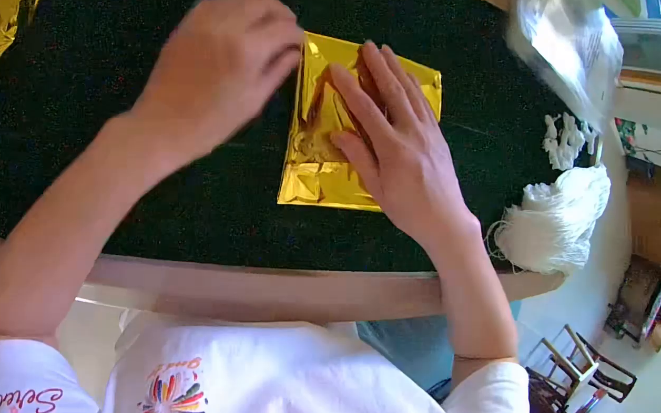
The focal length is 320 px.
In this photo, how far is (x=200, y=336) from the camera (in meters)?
0.222

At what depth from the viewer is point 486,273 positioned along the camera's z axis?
270 millimetres

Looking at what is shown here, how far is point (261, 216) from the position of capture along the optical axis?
0.839 feet

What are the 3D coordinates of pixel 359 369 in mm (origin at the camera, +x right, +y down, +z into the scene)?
(31, 142, 258)

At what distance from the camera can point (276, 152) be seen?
0.248m

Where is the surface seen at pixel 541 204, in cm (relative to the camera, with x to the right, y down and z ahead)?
(25.8, -0.3, 32.9)

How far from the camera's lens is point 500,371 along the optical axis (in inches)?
10.04

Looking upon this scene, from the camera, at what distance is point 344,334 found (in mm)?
292

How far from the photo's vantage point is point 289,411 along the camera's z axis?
201 millimetres

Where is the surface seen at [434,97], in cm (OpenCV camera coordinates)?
(9.7, -9.6, 26.9)

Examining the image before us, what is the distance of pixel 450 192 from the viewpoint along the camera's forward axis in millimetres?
243

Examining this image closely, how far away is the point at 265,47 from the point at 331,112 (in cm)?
9.0

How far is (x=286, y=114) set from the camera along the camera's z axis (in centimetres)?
24.5
